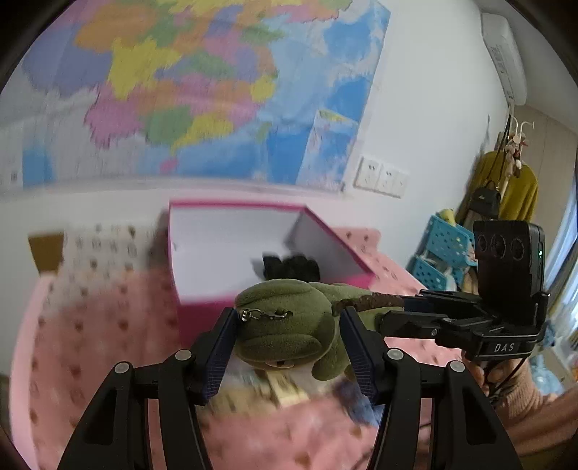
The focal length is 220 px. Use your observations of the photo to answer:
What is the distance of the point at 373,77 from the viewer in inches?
15.36

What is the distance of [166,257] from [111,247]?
12.0cm

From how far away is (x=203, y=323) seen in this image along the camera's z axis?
220mm

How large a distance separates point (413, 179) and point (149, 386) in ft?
2.75

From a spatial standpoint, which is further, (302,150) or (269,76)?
(302,150)

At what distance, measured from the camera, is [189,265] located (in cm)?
38.1

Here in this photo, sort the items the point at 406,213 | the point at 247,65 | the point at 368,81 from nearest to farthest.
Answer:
the point at 247,65 → the point at 368,81 → the point at 406,213

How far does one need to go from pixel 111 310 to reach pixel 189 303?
18.4 cm

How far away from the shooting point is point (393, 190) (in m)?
0.64

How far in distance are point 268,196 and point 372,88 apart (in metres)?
0.38

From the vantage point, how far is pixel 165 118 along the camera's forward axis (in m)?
0.28

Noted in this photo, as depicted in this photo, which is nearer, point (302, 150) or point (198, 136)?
point (198, 136)

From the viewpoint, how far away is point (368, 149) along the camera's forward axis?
1.685ft

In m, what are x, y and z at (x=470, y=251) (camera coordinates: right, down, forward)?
(0.846, -0.016, 0.794)

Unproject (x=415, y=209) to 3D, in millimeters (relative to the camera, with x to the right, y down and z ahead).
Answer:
(500, -178, 770)

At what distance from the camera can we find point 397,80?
0.41 m

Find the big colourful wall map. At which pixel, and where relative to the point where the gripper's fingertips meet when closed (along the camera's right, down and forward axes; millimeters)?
[216,90], offset (-126, -319, 164)

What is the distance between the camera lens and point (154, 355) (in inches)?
8.81
